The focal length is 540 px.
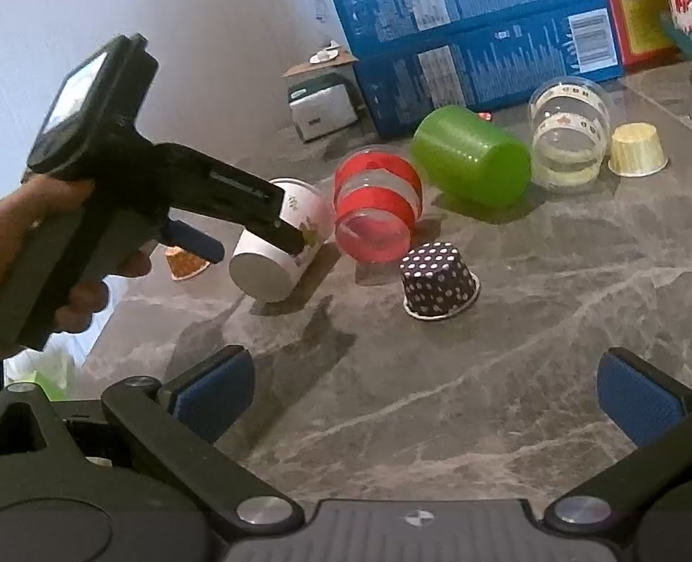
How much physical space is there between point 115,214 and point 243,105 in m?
0.67

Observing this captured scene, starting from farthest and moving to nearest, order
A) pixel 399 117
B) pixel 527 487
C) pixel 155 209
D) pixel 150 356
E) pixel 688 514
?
pixel 399 117
pixel 150 356
pixel 155 209
pixel 527 487
pixel 688 514

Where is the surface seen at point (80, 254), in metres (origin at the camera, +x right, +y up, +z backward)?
(-0.146, 0.011, -0.271)

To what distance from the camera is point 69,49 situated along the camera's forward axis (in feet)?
2.82

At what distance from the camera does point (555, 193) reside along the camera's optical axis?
0.39 meters

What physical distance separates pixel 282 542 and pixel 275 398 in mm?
276

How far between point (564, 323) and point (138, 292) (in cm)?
43.1

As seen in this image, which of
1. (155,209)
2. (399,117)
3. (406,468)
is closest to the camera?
(406,468)

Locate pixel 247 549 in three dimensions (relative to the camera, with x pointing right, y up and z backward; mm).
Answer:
(-12, -30, -54)

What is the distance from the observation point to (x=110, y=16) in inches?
32.39

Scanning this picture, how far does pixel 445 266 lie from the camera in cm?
31.7

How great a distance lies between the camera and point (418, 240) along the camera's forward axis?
413 millimetres

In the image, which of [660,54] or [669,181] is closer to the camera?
[669,181]

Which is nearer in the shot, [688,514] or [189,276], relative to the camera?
[688,514]

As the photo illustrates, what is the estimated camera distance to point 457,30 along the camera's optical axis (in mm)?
548

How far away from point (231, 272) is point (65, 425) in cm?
33.0

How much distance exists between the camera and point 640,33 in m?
0.53

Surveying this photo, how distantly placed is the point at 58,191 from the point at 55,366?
0.94 m

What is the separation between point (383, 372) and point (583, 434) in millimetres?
123

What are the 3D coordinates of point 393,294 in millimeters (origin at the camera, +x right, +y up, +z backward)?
(32, -9, -369)

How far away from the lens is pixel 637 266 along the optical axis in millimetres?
288

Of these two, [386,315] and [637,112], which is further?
[637,112]

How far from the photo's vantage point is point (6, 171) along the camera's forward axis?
1014 millimetres
